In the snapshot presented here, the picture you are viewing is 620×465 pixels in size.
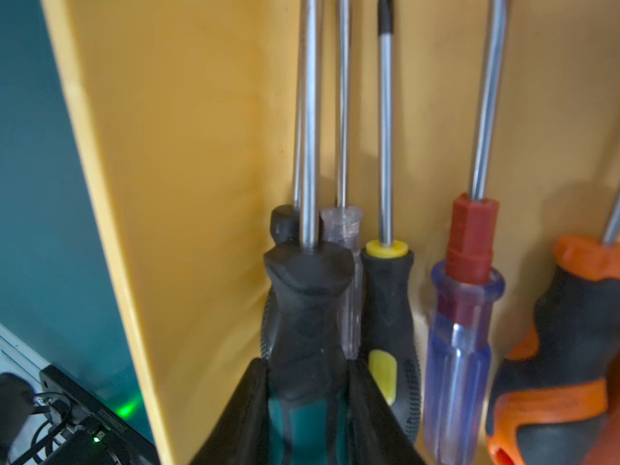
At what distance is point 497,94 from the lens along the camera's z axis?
3.13 inches

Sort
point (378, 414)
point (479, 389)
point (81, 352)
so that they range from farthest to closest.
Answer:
point (81, 352)
point (479, 389)
point (378, 414)

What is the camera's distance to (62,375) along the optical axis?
251 mm

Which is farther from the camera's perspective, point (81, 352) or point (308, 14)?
point (81, 352)

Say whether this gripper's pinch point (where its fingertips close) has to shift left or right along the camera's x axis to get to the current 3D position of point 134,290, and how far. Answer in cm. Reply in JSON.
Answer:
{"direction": "left", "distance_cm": 4.0}

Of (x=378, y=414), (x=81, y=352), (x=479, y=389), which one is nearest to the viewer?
(x=378, y=414)

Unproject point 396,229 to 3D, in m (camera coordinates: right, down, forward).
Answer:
(0.033, -0.001, 0.103)

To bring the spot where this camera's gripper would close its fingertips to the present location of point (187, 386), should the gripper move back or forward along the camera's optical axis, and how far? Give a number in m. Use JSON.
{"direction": "back", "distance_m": 0.017}

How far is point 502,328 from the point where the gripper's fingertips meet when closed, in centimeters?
7.5

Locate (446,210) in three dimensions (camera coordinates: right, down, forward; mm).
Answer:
(48, -7, 96)

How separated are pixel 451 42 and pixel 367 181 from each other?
46 millimetres

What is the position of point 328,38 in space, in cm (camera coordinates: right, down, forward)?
(0.6, -6.2, 9.0)

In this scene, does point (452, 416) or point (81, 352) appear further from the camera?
point (81, 352)

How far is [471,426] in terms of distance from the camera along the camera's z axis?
9.7 cm

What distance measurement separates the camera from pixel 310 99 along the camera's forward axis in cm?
7.8

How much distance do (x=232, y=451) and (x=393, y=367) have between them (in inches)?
2.28

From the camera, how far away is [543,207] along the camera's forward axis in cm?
8.9

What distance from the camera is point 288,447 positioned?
72 millimetres

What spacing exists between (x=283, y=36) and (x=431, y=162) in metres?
0.07

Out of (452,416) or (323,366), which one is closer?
(323,366)

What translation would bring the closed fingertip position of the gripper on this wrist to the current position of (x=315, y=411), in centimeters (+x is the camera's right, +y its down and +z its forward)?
(0.2, -0.4, -2.3)

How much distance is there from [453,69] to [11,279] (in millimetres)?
377

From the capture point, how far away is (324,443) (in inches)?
2.88

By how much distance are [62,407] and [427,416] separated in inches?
13.50

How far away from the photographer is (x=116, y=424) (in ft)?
0.77

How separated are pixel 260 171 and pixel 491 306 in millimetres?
86

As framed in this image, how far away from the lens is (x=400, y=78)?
8.9cm
